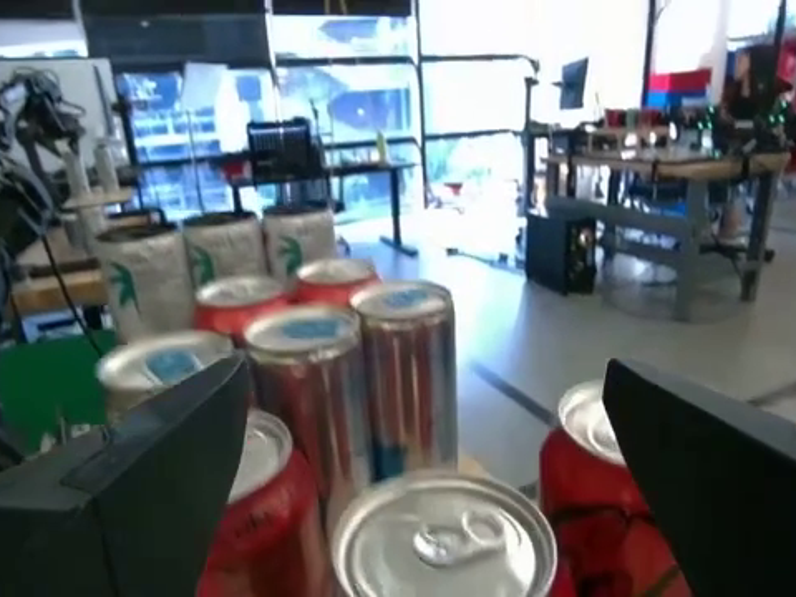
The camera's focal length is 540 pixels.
Am I, at my fingertips, closer than 190 millimetres to the red can at (612, 544)?
yes
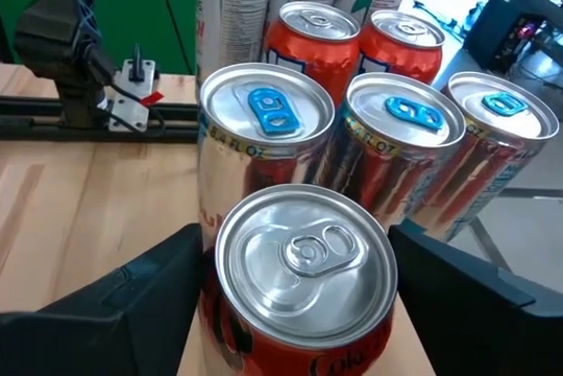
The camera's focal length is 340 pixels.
Am I, at my fingertips, closer than 30 millimetres to the red cola can at (397, 132)?
no
